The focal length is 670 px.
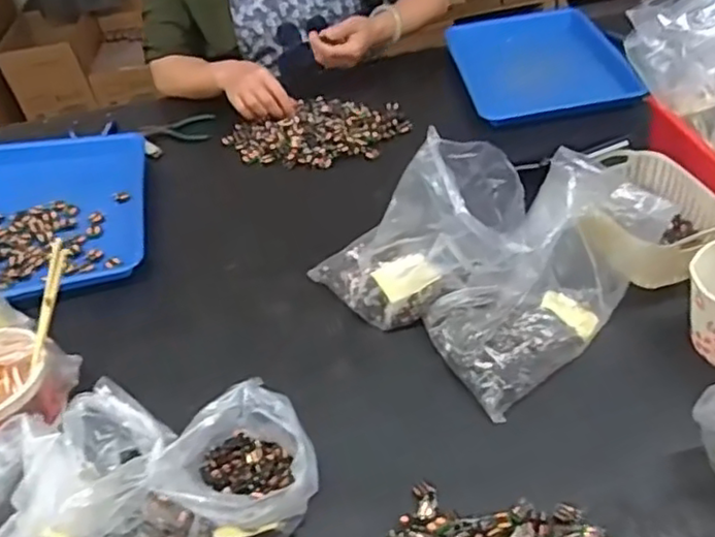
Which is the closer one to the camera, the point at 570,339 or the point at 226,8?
the point at 570,339

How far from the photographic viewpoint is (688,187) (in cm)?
71.0

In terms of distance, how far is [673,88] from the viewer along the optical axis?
2.555ft

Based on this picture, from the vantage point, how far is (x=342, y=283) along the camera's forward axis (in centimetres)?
73.7

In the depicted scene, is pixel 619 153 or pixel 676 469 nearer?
pixel 676 469

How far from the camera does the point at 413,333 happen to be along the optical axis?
69.3cm

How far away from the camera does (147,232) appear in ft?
2.87

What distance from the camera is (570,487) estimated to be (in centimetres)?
53.2

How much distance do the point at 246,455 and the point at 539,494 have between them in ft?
0.80

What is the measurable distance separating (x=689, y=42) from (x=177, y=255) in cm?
65.6

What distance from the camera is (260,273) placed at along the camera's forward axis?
821 millimetres

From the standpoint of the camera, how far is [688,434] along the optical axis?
22.30 inches

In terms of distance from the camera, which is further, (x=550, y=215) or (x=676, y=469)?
(x=550, y=215)

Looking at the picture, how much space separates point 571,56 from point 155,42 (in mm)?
693

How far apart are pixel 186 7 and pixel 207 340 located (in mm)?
628

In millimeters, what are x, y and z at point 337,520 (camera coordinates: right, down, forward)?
(-16, 208, 550)

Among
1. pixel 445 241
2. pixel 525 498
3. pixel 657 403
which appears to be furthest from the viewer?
pixel 445 241

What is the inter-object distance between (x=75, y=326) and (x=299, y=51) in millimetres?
614

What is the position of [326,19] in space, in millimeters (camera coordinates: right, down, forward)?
(-51, -410, 1102)

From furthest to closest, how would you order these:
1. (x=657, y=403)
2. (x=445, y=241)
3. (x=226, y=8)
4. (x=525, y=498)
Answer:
(x=226, y=8) → (x=445, y=241) → (x=657, y=403) → (x=525, y=498)

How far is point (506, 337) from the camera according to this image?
0.63 metres

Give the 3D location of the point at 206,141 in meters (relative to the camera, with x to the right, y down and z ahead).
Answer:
(-0.232, -0.195, 1.037)

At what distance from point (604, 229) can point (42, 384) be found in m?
0.57
